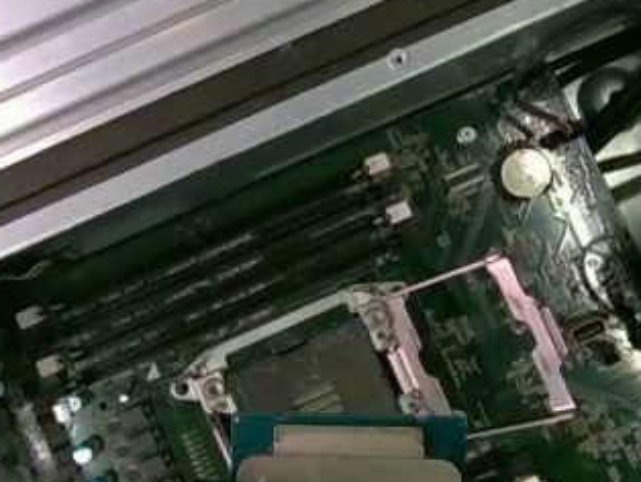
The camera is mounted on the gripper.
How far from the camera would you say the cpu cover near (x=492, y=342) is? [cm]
32.7 cm
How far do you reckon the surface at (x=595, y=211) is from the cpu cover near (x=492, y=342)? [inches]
2.6 in
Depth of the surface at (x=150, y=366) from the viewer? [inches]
12.8 in
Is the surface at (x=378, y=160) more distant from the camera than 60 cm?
no
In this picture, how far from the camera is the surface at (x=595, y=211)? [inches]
12.9 in
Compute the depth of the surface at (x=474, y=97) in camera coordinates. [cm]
33.0 cm
